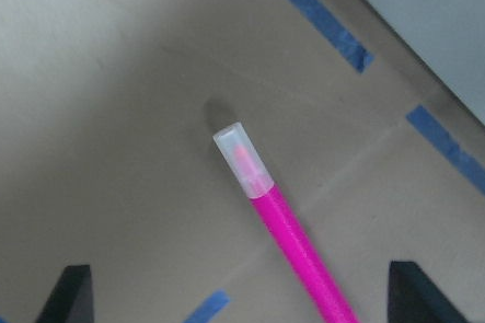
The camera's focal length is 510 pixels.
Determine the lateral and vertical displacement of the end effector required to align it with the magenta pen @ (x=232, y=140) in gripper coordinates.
The gripper should go 0.4 cm to the right and 2.3 cm up.
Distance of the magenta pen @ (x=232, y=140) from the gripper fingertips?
Distance is 9.9 cm.
